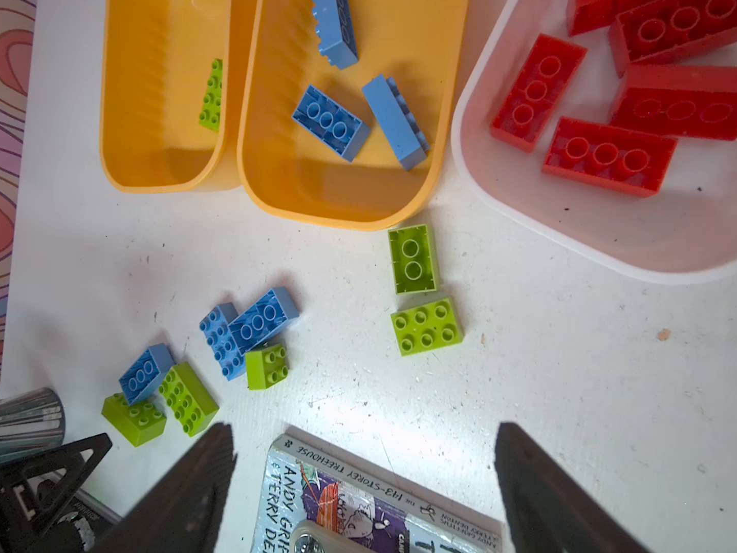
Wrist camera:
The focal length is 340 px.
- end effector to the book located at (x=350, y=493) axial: 10cm
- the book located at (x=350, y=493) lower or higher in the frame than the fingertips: lower
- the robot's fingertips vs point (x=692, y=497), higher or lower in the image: higher
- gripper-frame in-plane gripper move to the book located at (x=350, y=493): 1cm left, 21cm down
